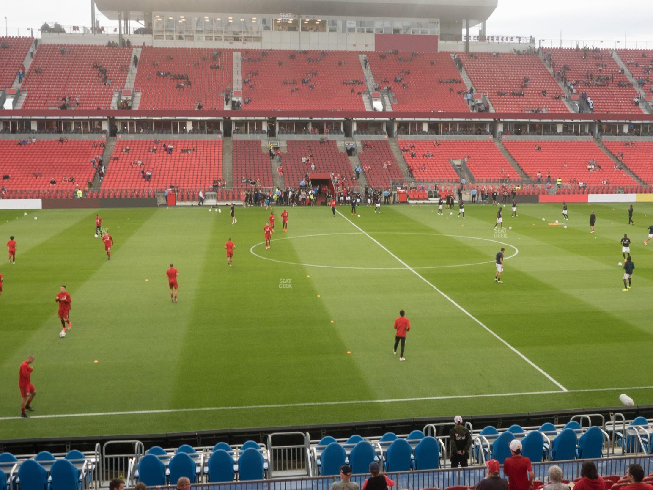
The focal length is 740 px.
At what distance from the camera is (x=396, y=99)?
76.5 meters

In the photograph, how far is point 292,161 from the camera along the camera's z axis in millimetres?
69624

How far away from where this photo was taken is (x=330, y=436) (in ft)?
43.8

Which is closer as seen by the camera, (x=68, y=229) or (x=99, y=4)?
(x=68, y=229)

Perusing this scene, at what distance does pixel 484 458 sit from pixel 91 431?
26.0 ft

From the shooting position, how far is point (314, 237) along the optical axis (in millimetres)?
41821

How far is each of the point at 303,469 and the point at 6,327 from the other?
13419mm

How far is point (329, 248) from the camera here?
37646 millimetres

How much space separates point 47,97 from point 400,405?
65.2m

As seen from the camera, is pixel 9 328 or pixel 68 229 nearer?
pixel 9 328

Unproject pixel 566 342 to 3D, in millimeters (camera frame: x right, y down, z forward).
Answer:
(6793, 2780, 20432)

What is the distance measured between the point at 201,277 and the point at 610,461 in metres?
21.4

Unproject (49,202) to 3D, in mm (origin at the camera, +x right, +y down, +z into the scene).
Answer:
(-21324, -3325, 58988)

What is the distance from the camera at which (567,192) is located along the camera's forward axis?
208 feet

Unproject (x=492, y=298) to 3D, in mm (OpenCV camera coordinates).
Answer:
(5913, 1907, 25867)

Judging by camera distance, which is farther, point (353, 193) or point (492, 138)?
point (492, 138)

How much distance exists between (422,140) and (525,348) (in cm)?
5650

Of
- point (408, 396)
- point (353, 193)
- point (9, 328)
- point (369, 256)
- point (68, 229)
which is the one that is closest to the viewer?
point (408, 396)

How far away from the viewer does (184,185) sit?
64.3 m

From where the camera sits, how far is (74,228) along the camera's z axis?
1815 inches

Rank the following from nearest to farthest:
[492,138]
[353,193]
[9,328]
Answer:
1. [9,328]
2. [353,193]
3. [492,138]

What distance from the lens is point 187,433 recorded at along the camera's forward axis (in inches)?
521

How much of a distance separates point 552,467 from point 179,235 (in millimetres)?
36092
